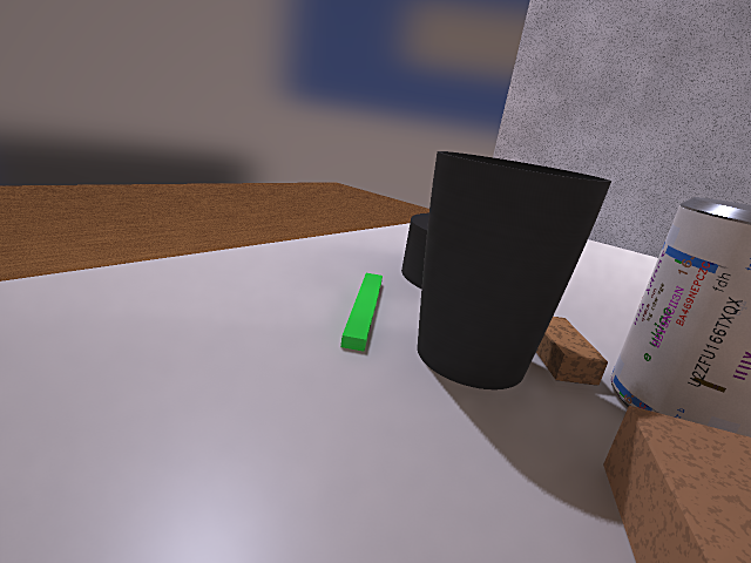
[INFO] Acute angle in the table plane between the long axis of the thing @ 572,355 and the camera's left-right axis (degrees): 90
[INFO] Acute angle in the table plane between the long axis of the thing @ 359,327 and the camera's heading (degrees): 3
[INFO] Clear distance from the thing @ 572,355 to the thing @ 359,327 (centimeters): 10.4
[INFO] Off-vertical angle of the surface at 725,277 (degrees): 0
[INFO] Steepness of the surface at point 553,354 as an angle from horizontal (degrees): 89
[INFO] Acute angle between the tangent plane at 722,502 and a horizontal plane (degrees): 0
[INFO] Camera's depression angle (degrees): 20
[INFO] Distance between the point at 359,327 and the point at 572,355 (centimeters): 12.1
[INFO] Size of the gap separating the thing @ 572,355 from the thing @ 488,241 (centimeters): 1.3
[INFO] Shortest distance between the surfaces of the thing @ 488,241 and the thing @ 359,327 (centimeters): 2.9
